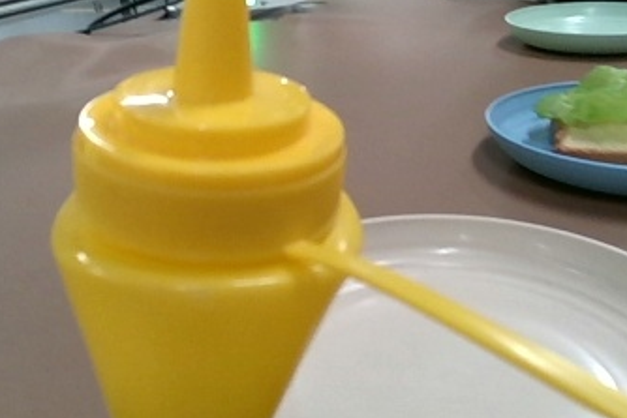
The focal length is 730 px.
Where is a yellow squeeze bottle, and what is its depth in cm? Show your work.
Pixel: (211, 160)
Edge pixels: (73, 187), (331, 296)
Span in the image = √((331 − 73)² + (296 − 187)²) = 280 px
True span ≈ 3.6 cm
Depth = focal length × true span / span in the image = 730 × 3.6 / 280 = 9.4 cm
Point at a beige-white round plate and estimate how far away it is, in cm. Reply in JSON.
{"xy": [395, 398], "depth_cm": 26.7}
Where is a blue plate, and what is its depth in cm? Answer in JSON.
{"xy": [515, 113], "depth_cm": 52.9}
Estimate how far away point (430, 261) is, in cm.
34.8
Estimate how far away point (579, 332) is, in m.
0.296
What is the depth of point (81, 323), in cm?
9.9
